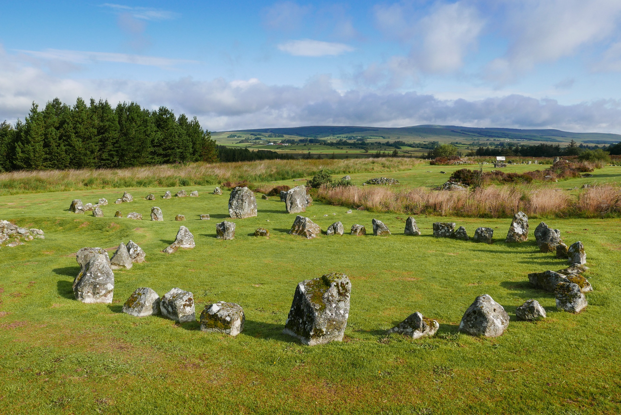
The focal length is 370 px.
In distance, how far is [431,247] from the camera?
13812mm

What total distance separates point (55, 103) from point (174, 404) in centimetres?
7219

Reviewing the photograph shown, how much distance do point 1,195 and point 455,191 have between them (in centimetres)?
3387

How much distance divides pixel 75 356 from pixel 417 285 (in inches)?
296

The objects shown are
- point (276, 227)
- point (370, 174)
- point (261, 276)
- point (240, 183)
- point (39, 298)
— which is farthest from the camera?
point (370, 174)

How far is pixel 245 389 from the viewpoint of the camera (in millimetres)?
4836

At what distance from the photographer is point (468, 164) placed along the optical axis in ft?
196

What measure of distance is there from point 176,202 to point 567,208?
913 inches

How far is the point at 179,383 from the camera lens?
4.95m

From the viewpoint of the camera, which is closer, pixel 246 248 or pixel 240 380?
pixel 240 380

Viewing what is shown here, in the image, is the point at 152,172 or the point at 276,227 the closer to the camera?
the point at 276,227

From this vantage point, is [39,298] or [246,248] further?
[246,248]

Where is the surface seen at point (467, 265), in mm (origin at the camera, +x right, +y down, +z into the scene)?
(4814, 1767, 11398)

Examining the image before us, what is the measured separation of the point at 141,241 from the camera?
14.2 meters

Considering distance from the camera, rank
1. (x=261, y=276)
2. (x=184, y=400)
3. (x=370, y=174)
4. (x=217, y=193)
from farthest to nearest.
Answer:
1. (x=370, y=174)
2. (x=217, y=193)
3. (x=261, y=276)
4. (x=184, y=400)

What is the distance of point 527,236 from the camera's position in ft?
44.7

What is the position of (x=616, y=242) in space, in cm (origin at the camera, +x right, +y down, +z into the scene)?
(1028, 117, 1249)

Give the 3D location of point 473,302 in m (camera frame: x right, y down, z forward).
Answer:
(3.37, 1.97, 7.71)

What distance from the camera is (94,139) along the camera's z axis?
4694 cm

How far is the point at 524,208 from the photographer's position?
789 inches

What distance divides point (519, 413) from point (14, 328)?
806cm

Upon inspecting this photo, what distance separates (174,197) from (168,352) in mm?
22935

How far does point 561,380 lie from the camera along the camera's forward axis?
4941 mm
